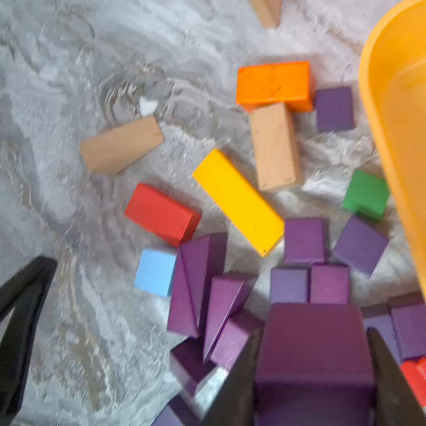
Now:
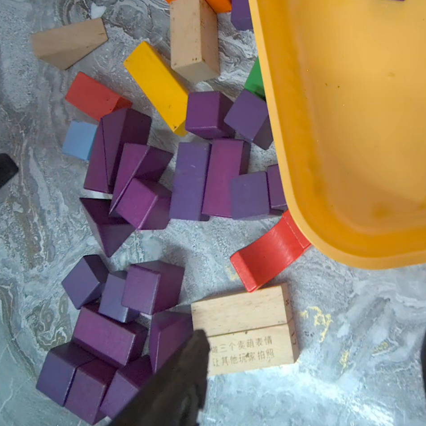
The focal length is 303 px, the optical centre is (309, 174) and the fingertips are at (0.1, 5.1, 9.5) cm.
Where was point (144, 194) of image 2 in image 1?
[239, 335]
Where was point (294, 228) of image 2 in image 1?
out of view
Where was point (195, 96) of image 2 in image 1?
[293, 223]
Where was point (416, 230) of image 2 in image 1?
out of view
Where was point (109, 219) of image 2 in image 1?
[203, 365]
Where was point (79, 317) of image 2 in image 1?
out of view
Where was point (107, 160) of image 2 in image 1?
[193, 297]
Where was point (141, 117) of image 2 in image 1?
[220, 237]
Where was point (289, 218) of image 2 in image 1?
[424, 369]
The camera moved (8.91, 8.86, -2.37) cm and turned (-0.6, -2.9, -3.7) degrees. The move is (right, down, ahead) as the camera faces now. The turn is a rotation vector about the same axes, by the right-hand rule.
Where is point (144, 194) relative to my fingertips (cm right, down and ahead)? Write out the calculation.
Match in image 1: (239, 335)
Lens distortion: small
Without the rotation = (239, 335) rotated by (0.6, 2.9, 3.7) degrees = (245, 325)
Shift in y = 325 - 194 = 131 px
Pixels from centre = 325 - 174 = 151 px
Depth = (focal length · move down - pixels from centre · move ahead) / shift = (303 · 8.86 - 151 · (-2.37)) / 131 = (2684.58 - (-357.87)) / 131 = 3042.45 / 131 = 23.2 cm
Right of the camera = (x - centre x) · depth / focal length = (144 - 309) · 23.2 / 303 = -12.6 cm
Down from the camera = (y - centre y) · depth / focal length = (194 - 174) · 23.2 / 303 = 1.5 cm
Offset = (right, down, depth) - fingertips = (-12.6, 1.5, 23.2) - (0.1, 5.1, 9.5) = (-12.7, -3.6, 13.7) cm
Between the fingers? no
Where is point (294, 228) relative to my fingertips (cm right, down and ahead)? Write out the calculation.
Match in image 1: out of view, so can't triangulate
Estimated depth ≈ 20.8 cm
Right of the camera ≈ -1.1 cm
Down from the camera ≈ 3.4 cm
Offset = (right, down, depth) - fingertips = (-1.1, 3.4, 20.8) - (0.1, 5.1, 9.5) = (-1.2, -1.7, 11.3) cm
Between the fingers? no
